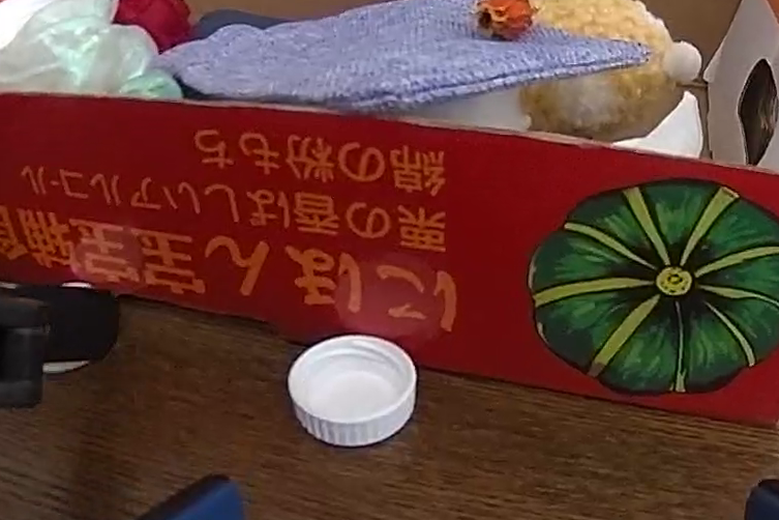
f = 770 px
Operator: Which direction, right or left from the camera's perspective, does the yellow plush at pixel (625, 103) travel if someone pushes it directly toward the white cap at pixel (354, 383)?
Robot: left
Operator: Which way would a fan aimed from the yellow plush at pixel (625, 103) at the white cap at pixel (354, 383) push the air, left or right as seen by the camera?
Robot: left
